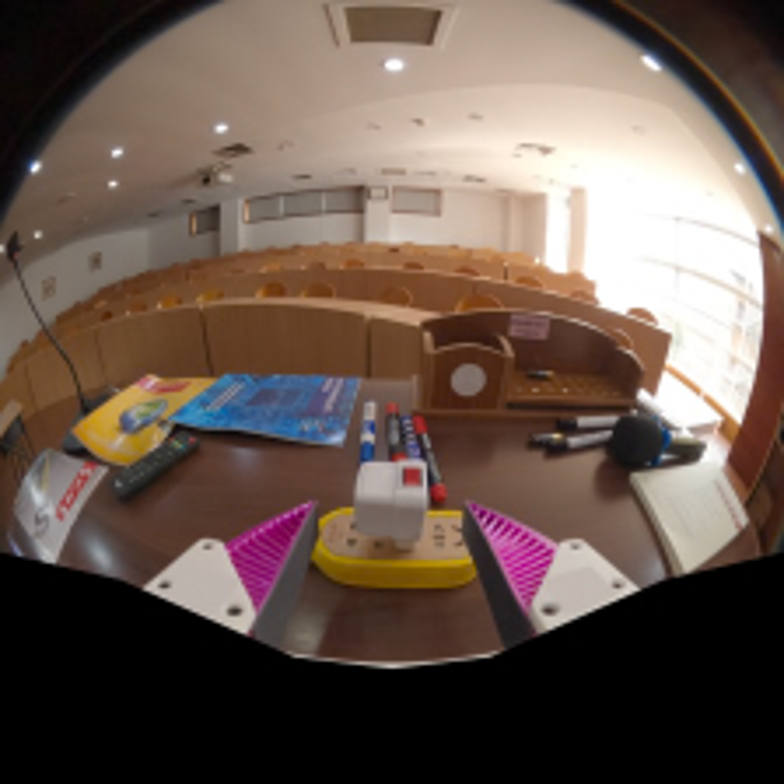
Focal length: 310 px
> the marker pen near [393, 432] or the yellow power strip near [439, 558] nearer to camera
The yellow power strip
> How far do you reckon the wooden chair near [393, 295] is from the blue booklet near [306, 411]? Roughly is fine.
211 cm
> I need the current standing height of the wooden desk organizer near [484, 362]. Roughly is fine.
13 cm
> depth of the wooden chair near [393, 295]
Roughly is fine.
239 cm
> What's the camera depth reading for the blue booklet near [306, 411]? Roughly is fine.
44 cm
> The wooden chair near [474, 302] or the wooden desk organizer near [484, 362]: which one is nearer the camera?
The wooden desk organizer
